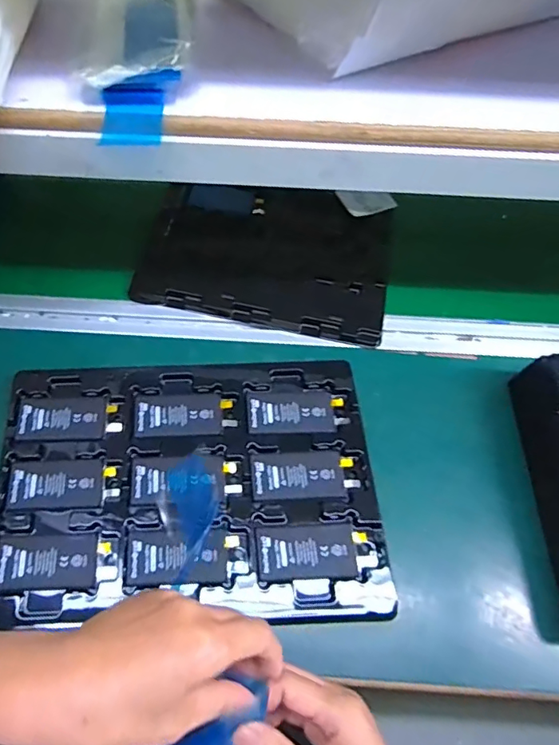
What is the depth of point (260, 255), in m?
0.573
